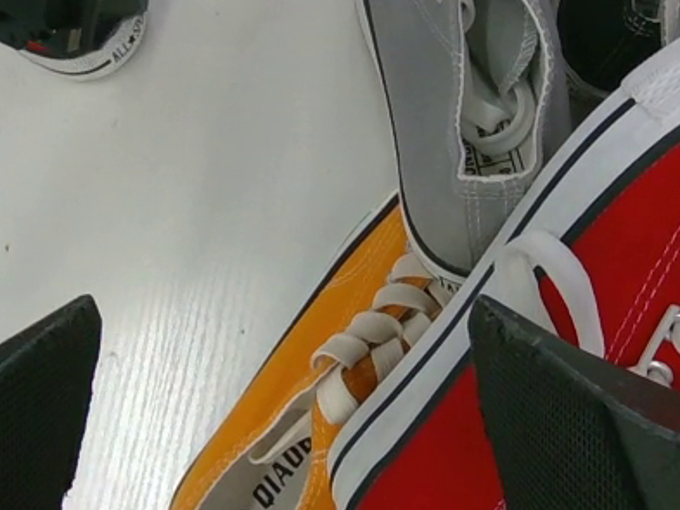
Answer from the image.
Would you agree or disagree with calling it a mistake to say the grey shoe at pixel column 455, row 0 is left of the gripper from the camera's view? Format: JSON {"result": "agree"}
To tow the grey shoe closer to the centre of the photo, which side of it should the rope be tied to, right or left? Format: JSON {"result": "left"}
